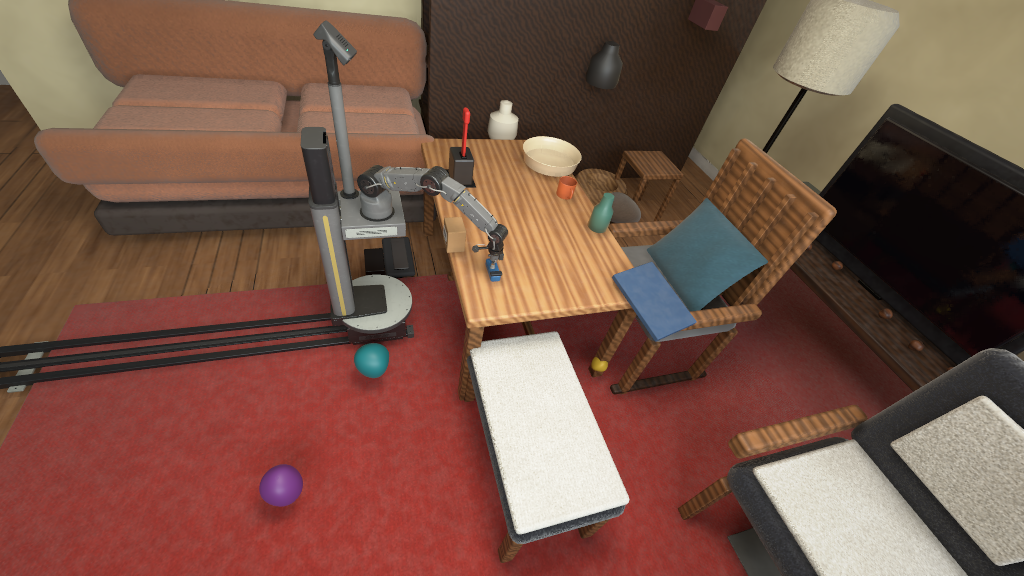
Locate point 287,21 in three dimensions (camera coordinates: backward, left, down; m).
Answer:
(-2.851, 1.527, -1.813)

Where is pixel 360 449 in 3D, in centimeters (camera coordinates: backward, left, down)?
(-210.5, 76.1, 81.1)

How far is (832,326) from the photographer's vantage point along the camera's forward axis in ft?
10.907

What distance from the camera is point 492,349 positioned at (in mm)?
2039

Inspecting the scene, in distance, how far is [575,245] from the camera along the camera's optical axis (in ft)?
7.488

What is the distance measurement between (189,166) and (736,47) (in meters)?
4.319

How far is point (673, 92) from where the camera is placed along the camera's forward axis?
3871 mm

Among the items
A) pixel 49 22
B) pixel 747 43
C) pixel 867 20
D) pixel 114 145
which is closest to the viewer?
pixel 867 20

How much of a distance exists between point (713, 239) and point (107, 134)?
334.1cm

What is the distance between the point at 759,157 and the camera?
2.124m

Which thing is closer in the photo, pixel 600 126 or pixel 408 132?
pixel 408 132

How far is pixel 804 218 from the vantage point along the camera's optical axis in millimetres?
1888

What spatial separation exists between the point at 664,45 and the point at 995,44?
2.009 m

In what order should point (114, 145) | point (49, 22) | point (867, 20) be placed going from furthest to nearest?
1. point (49, 22)
2. point (114, 145)
3. point (867, 20)

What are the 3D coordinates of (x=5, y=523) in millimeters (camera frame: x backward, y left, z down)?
(-1688, 2040, 949)

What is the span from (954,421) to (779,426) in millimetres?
538

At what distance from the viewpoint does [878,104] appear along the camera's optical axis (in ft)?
10.444

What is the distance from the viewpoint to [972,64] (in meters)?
2.676

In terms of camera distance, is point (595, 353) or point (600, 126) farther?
point (600, 126)

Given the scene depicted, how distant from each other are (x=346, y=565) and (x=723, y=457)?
2015mm

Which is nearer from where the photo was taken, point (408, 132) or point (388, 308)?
point (388, 308)

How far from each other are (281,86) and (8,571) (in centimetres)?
295.4

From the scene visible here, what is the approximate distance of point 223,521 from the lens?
1808 mm
